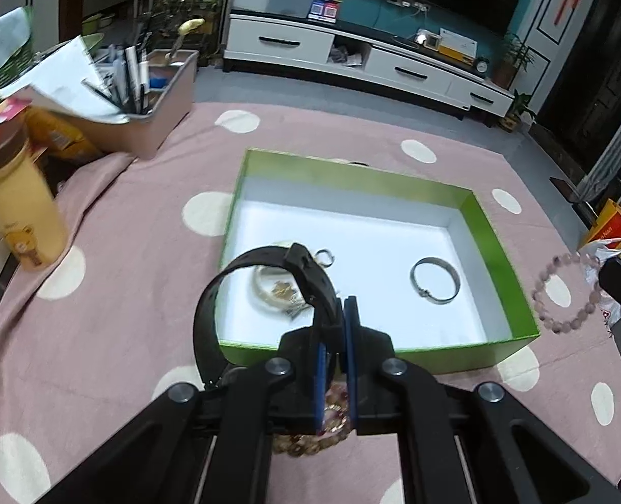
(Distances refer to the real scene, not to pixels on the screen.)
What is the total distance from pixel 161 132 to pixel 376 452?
44.1cm

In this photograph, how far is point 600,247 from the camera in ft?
2.453

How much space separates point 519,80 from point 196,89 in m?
2.461

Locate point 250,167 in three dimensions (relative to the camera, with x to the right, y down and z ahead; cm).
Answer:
(-6.4, -8.8, 31.6)

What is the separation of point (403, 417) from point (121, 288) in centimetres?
27.1

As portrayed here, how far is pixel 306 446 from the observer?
203 millimetres

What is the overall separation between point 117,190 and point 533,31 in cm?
282.4

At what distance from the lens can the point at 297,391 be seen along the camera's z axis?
7.5cm

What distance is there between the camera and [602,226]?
1.020 metres

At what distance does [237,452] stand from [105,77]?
1.489 ft

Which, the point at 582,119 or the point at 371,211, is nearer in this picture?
the point at 371,211

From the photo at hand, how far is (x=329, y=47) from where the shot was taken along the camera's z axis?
150.8 centimetres

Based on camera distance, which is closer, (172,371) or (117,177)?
(172,371)

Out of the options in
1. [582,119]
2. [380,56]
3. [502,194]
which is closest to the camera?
[502,194]

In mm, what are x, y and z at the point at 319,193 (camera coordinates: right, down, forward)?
(10, -65, 347)

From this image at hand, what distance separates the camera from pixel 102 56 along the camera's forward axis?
0.335 meters

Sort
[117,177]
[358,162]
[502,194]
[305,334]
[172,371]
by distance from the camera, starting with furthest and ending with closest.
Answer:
[502,194] > [358,162] > [117,177] > [172,371] > [305,334]

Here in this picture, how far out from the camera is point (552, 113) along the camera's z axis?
81.73 inches

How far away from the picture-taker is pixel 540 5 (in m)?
1.322

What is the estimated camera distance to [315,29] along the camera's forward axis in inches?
55.48

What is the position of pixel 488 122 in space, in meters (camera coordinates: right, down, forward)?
(1.388, -0.996, 2.016)

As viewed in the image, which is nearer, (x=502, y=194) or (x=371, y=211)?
(x=371, y=211)

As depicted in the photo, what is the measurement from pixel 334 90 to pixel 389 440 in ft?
6.081
